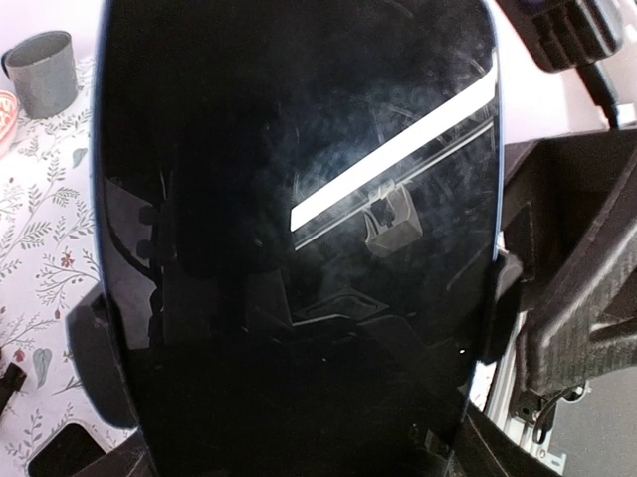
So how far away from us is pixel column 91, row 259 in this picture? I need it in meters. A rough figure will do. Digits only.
0.26

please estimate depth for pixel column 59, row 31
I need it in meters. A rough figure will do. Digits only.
0.30

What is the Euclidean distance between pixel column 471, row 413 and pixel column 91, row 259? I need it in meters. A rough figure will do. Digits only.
0.31

